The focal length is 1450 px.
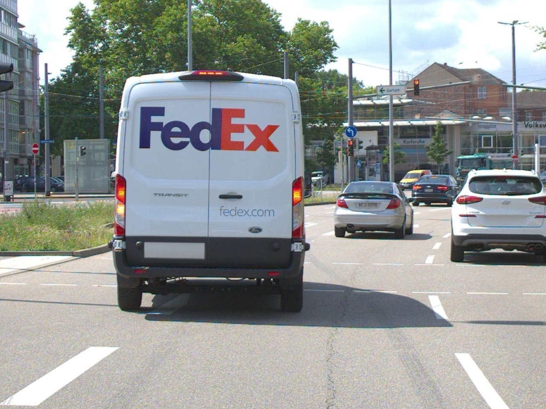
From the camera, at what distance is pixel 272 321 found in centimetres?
1487

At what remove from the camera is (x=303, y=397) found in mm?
9925

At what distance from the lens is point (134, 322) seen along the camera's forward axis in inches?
575

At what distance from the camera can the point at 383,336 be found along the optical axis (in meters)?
13.7

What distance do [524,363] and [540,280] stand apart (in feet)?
31.8

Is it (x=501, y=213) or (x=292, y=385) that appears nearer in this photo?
(x=292, y=385)

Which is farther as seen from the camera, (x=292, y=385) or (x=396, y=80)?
(x=396, y=80)

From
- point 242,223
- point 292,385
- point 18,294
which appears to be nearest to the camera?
point 292,385

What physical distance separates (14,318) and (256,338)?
295cm

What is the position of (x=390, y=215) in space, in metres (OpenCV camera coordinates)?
(2.77, 0.25, 34.21)

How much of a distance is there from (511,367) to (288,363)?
5.82 ft

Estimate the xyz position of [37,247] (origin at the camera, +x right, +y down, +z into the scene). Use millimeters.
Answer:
(-4247, 775, 26269)

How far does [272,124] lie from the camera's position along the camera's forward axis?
47.3 feet

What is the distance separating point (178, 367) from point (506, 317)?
5.48 metres

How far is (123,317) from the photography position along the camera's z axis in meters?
15.1

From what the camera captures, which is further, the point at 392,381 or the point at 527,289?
the point at 527,289

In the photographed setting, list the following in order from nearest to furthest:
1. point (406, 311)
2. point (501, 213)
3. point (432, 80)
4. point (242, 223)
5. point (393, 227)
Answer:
point (242, 223) < point (406, 311) < point (501, 213) < point (393, 227) < point (432, 80)

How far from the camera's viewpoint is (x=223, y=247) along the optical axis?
1429 centimetres

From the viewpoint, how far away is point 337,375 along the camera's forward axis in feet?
36.2

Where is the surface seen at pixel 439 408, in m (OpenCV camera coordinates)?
(1.10, 1.34, 9.57)

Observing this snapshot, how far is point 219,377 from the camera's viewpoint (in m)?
10.7

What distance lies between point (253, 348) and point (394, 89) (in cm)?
6188

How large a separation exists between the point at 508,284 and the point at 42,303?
7.04 meters
